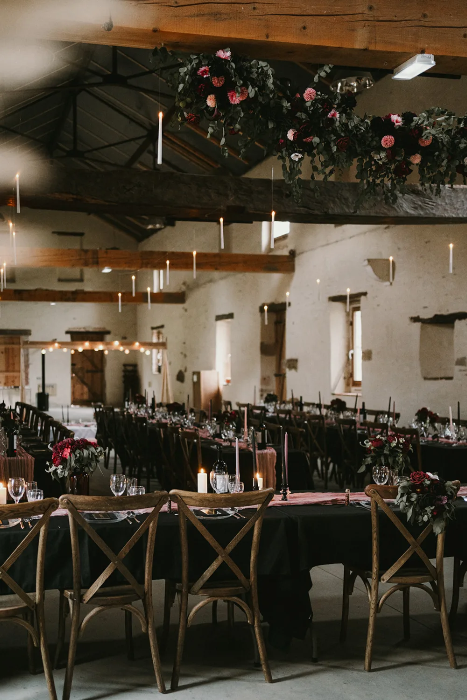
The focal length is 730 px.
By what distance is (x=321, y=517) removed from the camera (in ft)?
12.5

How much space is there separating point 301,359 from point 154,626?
31.9 feet

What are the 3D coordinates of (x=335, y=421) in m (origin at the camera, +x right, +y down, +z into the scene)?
(1.34, 0.95, 9.71)

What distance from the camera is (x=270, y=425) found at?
8.06 meters

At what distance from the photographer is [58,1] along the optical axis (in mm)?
3412

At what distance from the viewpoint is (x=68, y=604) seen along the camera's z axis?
370cm

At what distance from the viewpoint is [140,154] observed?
16.2m

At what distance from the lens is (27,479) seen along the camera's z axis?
6.47m

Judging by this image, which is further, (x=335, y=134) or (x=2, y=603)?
(x=335, y=134)

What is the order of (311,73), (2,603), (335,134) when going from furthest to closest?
(311,73)
(335,134)
(2,603)

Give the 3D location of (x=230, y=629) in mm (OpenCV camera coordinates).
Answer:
(-17, 1580, 4141)

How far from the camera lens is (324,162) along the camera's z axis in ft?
13.4

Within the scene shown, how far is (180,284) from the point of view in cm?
1973

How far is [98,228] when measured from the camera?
22703 mm

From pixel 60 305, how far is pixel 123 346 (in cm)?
678

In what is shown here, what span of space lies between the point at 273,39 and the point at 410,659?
319cm

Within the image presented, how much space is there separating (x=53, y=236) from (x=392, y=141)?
63.2 feet

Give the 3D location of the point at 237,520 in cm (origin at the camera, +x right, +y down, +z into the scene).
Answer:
(2, 86, 368)

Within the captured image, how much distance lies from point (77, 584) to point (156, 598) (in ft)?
4.93

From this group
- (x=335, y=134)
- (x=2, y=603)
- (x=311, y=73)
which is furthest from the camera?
(x=311, y=73)

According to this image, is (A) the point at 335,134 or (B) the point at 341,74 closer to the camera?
(A) the point at 335,134

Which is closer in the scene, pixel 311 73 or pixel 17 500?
pixel 17 500

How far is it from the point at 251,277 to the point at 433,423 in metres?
7.76
